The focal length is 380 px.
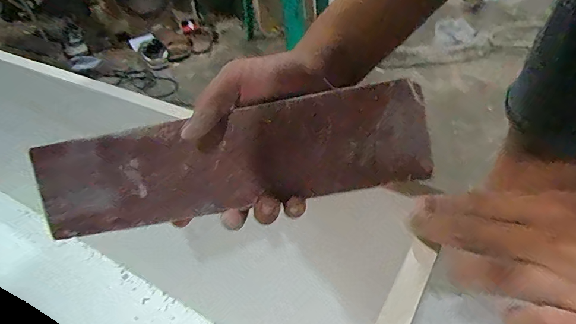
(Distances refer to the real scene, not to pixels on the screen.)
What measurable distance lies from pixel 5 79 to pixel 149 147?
1.888 feet

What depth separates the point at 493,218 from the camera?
215mm

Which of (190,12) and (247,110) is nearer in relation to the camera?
(247,110)

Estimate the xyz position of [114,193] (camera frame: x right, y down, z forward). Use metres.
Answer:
(-0.134, 0.024, 0.293)

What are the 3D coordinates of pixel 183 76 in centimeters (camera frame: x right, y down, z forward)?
(-44.6, -36.7, 162.9)

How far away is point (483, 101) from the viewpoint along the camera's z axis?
123.5cm

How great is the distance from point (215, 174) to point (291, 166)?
5.7cm

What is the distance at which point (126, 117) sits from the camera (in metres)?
1.041

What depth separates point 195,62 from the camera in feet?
5.356

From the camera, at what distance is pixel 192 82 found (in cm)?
160.6

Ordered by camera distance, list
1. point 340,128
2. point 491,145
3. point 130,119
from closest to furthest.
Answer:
1. point 340,128
2. point 130,119
3. point 491,145

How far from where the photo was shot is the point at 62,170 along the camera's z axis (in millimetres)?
293

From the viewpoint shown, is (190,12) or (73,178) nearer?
(73,178)

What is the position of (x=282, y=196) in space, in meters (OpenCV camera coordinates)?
(-0.004, 0.026, 0.288)

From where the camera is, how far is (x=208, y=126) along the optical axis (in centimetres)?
26.4

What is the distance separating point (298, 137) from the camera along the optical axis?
28.1 cm

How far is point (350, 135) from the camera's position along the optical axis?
0.915 ft

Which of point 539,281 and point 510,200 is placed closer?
point 539,281

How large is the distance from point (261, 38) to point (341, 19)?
5.049 ft

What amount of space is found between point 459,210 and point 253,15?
1.708 metres

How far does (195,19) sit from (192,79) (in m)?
0.443

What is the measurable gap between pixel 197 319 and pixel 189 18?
60.08 inches

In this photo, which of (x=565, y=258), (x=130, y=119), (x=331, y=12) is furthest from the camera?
(x=130, y=119)
